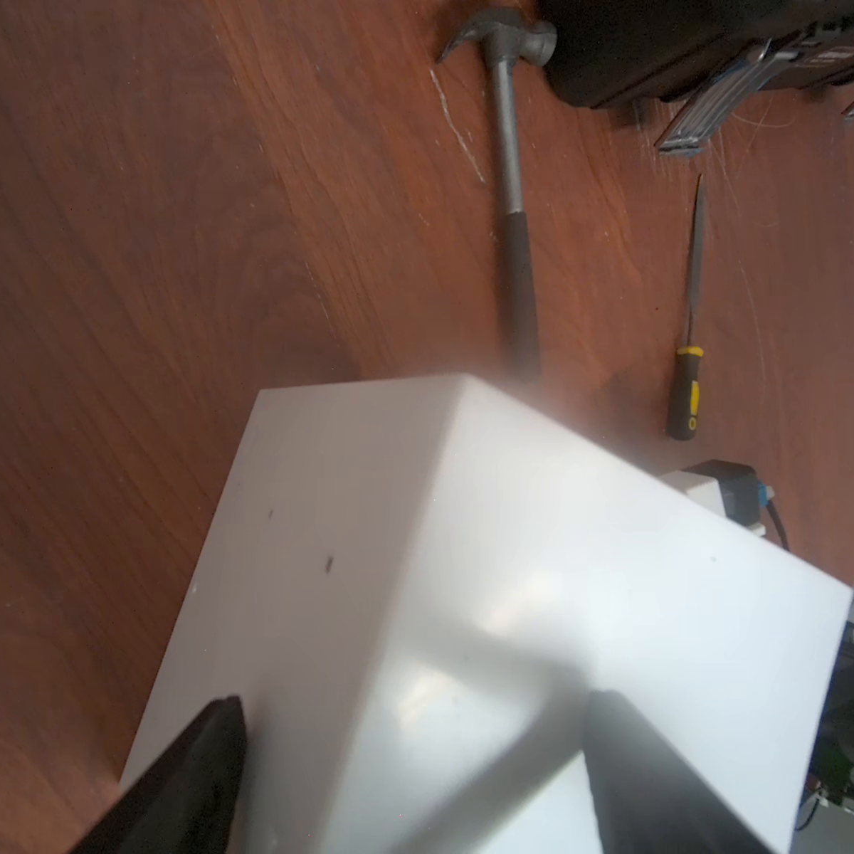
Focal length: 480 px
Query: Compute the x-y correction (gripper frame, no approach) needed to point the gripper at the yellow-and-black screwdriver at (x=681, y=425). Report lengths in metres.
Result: right by 0.183 m; down by 0.057 m
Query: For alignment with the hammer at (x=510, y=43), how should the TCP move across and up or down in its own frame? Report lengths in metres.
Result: right by 0.044 m; up by 0.142 m
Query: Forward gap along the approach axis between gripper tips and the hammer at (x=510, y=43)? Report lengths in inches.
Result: approximately 8.7 in
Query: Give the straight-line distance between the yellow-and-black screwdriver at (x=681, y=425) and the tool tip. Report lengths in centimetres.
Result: approximately 30.5 cm
